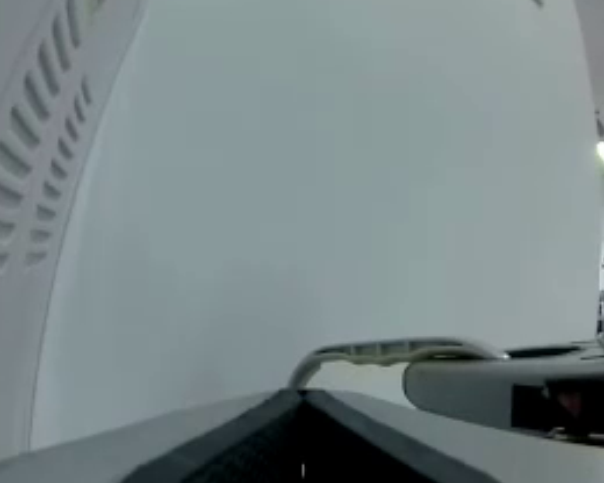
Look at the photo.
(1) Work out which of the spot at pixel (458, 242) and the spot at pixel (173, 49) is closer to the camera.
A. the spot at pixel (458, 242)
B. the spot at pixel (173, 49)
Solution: B. the spot at pixel (173, 49)
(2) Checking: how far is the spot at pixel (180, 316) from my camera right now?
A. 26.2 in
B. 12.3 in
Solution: B. 12.3 in
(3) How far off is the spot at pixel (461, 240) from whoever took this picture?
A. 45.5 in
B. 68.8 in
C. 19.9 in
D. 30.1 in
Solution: C. 19.9 in
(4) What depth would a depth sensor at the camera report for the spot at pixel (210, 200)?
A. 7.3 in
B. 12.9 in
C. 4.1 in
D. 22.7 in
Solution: B. 12.9 in
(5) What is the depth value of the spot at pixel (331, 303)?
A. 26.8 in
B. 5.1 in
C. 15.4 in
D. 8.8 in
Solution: C. 15.4 in
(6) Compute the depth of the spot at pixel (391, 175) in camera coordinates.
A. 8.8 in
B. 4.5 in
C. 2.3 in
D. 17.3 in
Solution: D. 17.3 in
